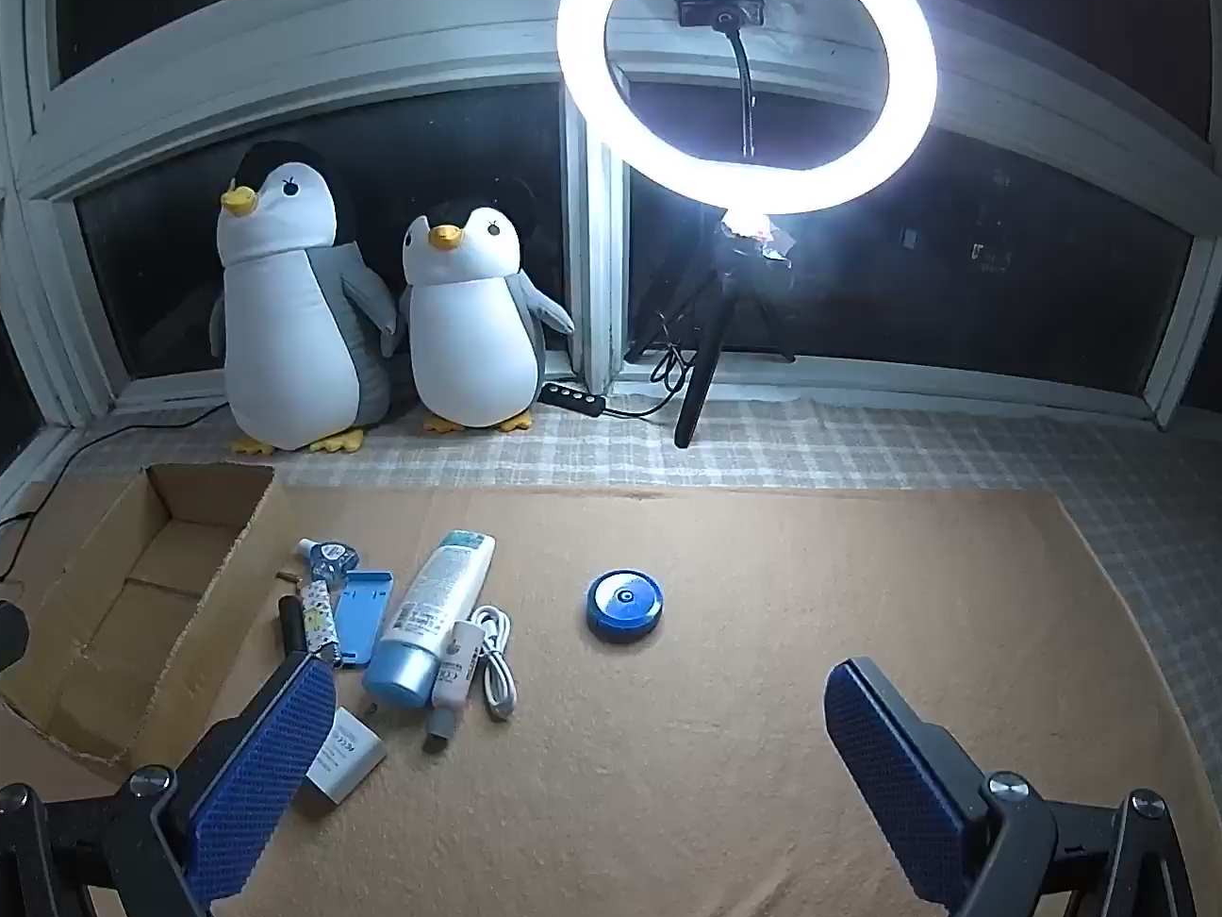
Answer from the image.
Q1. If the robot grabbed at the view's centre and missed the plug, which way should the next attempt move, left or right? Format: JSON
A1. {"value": "left"}

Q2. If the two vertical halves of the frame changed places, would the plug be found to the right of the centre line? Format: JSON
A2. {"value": "yes"}

